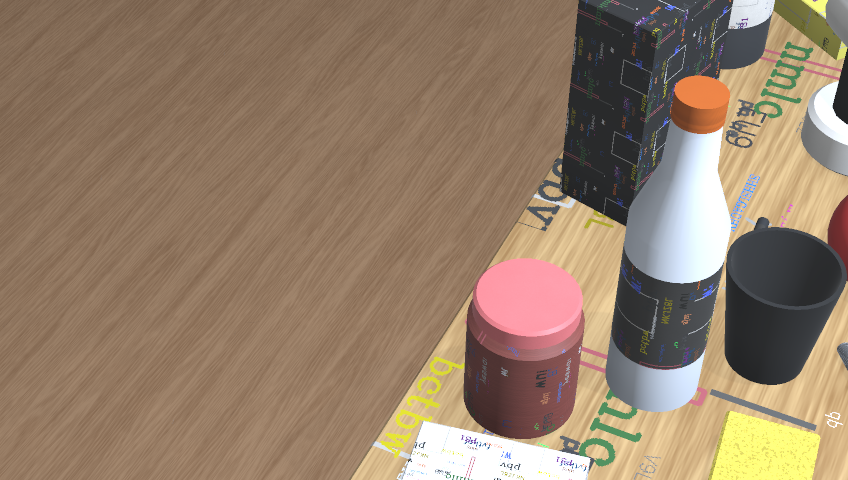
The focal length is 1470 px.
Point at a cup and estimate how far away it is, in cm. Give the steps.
Location: (782, 278)
Edges: (783, 383), (787, 228)
Span in pixels = √((787 - 783)² + (383 - 228)²) = 155 px
Real span ≈ 10.0 cm
Depth = focal length × real span / span in pixels = 1470 × 10.0 / 155 = 94.8 cm
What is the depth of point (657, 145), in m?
1.026
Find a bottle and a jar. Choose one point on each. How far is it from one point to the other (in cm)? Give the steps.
Bottle: at (672, 258), depth ≈ 84.0 cm
Jar: at (523, 348), depth ≈ 85.4 cm
Offset in the image plane ≈ 9.9 cm
Depth offset = 85.4 - 84.0 = 1.4 cm
Straight-line distance = √(offset in the image plane² + depth offset²) = √(9.9² + 1.4²) = 10.0 cm
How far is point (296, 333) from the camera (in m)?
2.069
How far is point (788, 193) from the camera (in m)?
1.087
